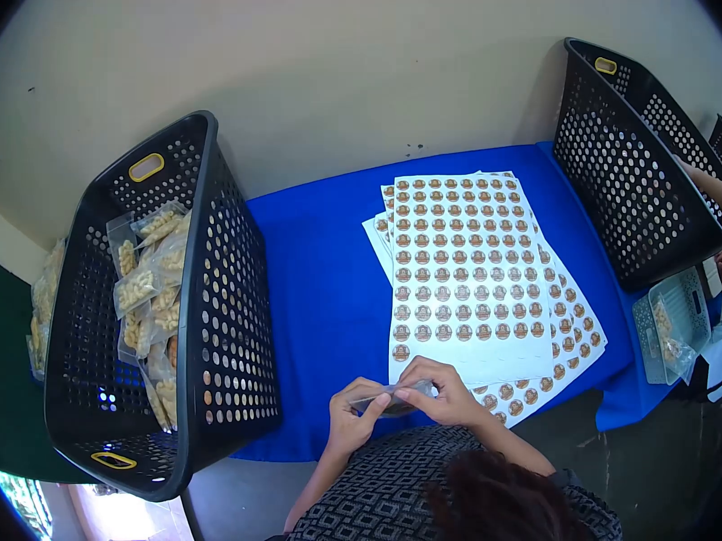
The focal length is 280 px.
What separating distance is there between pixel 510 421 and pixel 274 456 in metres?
0.452

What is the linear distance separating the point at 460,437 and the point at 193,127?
2.172 ft

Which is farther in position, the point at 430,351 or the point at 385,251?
the point at 385,251

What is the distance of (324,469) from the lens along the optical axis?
279 mm

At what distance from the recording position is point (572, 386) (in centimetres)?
39.7

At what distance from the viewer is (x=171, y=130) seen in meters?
0.361

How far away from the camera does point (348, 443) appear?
0.278 metres

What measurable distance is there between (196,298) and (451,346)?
0.417 m

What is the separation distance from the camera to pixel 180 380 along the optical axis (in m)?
0.183

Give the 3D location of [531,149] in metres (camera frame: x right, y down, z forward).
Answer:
(0.468, -0.329, 0.601)

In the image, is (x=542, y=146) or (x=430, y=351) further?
(x=542, y=146)

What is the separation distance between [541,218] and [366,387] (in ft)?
1.755

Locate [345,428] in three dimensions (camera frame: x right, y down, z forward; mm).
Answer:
(-18, 182, 282)

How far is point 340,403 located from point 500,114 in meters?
0.723

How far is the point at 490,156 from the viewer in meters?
0.626

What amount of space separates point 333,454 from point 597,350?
539mm

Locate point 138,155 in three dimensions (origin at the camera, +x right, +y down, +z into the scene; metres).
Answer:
(-0.434, -0.220, 0.374)

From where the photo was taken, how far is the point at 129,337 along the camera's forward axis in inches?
17.11

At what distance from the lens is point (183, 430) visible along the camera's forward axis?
0.162 meters

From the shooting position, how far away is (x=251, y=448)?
1.476 ft
